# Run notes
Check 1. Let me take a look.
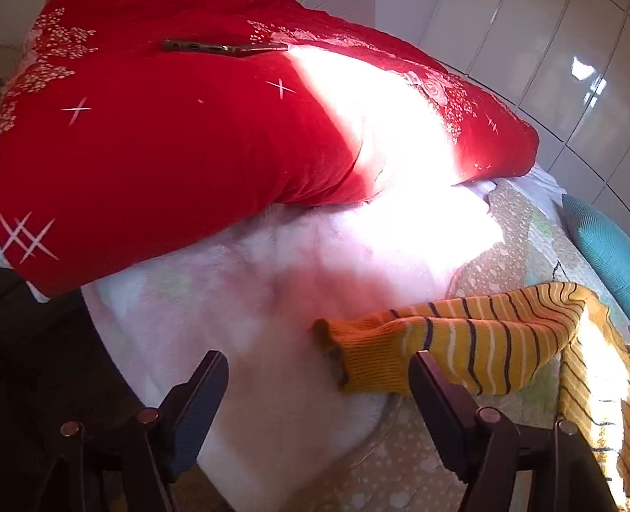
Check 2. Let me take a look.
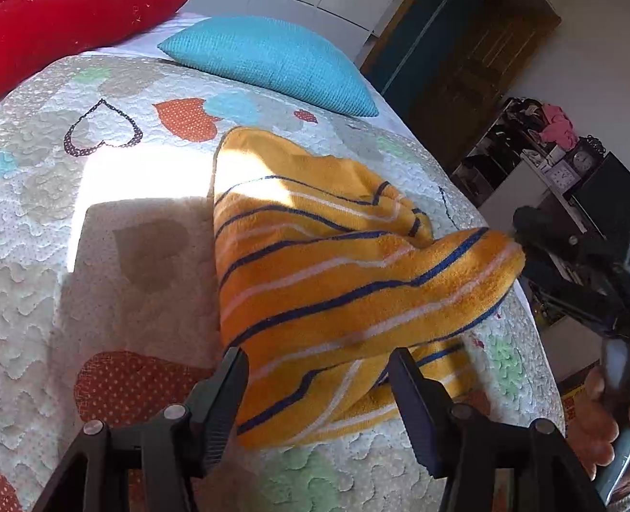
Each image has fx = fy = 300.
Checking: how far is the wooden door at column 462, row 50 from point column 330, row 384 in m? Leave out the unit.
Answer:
3.419
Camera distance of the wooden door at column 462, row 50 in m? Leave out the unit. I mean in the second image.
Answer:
2.250
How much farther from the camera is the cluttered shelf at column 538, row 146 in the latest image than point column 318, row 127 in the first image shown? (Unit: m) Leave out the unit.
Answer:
1.300
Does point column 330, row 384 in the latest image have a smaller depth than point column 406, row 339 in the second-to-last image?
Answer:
yep
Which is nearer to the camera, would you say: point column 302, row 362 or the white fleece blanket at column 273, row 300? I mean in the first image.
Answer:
point column 302, row 362
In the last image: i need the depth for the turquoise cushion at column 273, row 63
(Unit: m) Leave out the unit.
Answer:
0.447
